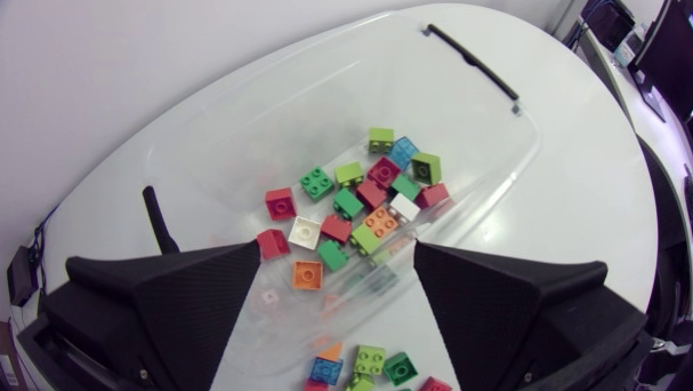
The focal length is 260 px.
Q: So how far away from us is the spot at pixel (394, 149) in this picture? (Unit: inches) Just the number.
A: 12.8
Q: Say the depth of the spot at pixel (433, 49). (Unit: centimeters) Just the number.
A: 20.6
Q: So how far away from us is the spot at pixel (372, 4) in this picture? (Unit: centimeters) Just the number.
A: 44.0
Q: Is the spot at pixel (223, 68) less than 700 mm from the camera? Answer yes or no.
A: yes
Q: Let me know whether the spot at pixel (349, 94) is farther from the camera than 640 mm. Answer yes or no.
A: no
